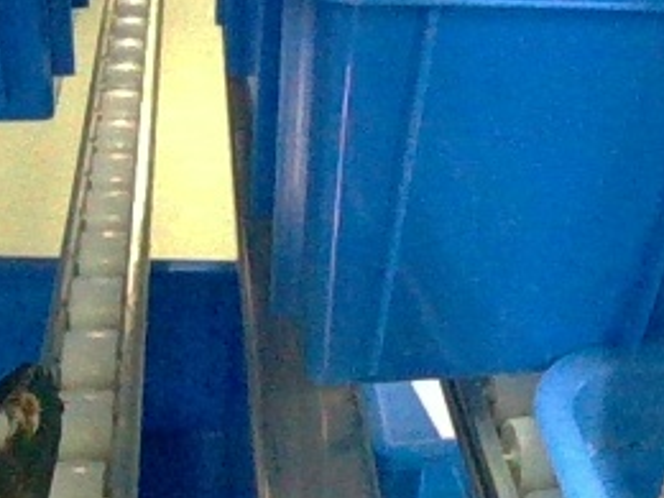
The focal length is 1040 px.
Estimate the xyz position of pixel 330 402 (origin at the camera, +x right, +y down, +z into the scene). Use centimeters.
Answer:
(0.0, 5.3, 37.0)

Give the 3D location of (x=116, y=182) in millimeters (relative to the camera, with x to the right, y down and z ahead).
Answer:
(-111, -35, 541)

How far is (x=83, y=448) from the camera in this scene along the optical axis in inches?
15.27

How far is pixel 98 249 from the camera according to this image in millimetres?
493

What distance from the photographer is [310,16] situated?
0.291 meters

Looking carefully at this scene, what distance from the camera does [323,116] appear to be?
302mm

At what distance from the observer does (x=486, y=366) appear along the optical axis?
0.378 metres

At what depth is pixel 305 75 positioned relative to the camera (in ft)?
1.011

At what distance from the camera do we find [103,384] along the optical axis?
418mm

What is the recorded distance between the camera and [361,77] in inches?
11.41

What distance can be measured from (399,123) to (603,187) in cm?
7.7

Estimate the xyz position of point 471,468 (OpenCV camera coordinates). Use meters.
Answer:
(0.055, 0.087, 0.415)

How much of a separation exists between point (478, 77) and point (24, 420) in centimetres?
22.5

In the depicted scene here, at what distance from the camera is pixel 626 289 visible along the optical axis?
1.199 feet
